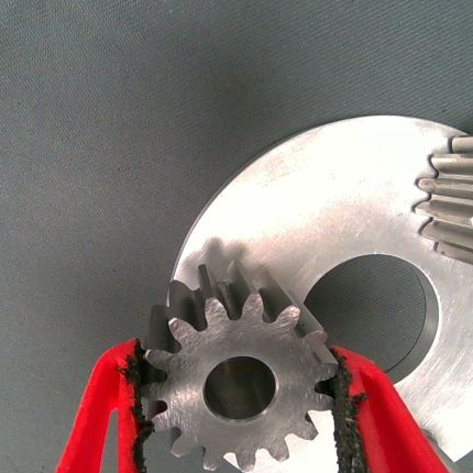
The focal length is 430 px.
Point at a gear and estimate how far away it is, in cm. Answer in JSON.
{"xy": [245, 363], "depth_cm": 9.7}
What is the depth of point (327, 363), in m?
0.089
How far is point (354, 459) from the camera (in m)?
0.078
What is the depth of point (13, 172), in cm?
13.0
